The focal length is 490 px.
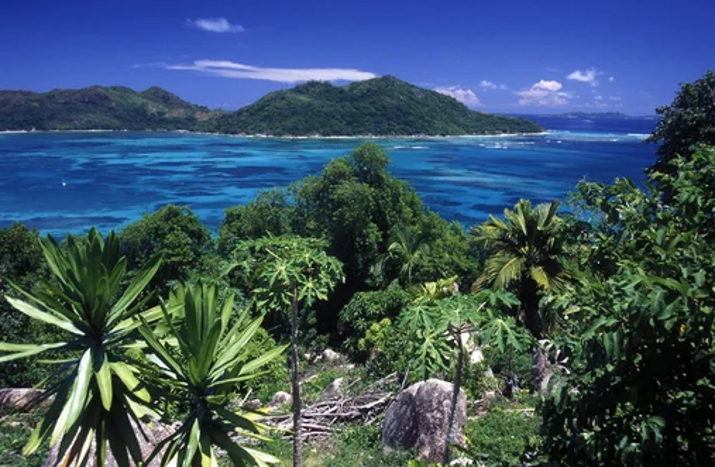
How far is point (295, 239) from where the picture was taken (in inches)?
250

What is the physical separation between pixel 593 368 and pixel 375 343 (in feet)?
35.7

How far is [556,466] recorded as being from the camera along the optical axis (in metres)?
2.78

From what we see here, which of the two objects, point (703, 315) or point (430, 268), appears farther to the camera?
point (430, 268)

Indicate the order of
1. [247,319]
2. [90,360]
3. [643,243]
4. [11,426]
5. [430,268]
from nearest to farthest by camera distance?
[643,243], [90,360], [247,319], [11,426], [430,268]

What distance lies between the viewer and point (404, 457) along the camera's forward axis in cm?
771

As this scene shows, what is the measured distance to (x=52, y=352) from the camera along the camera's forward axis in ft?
12.8

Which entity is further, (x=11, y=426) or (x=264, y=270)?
(x=11, y=426)

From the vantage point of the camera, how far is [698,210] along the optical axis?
9.77 ft

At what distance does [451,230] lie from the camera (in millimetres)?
20699

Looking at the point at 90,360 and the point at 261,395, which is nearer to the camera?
the point at 90,360

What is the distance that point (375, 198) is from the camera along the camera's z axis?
1881 cm

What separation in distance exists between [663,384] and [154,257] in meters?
3.88

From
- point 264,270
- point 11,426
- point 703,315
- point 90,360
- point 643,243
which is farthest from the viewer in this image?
point 11,426

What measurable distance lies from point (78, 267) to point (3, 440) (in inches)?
279

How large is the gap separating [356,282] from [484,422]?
1107cm

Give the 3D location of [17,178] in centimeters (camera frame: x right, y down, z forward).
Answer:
(-4186, -681, 6145)

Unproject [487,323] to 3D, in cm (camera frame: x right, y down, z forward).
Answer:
(116, 81, 430)

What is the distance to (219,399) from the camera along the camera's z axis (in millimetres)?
4131

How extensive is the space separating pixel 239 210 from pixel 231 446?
18.5 m

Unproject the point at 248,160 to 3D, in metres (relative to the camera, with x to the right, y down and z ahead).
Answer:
(-17.13, -11.62, 77.31)

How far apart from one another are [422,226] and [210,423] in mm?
15625

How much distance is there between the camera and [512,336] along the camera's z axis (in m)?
4.11
